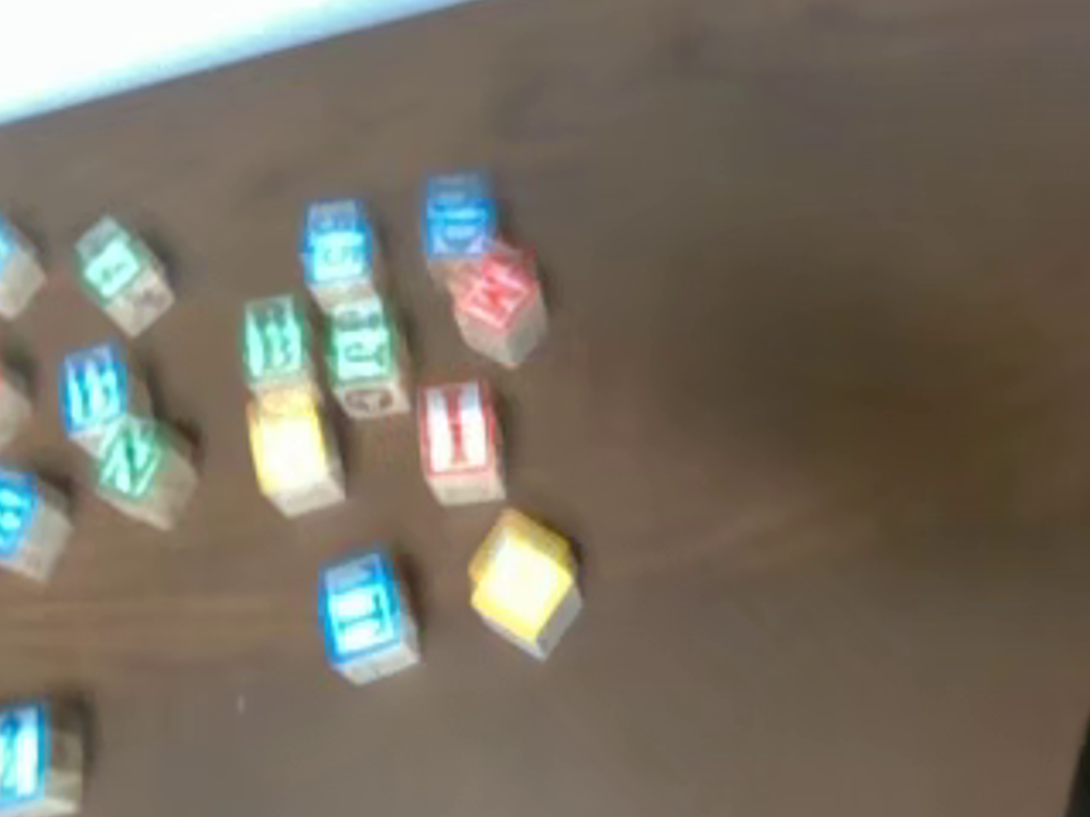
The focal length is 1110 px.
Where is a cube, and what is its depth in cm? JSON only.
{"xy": [370, 637], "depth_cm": 43.3}
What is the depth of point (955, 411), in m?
0.46
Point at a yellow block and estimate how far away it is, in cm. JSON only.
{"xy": [524, 562], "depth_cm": 43.3}
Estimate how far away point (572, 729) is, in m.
0.43
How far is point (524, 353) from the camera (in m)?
0.51
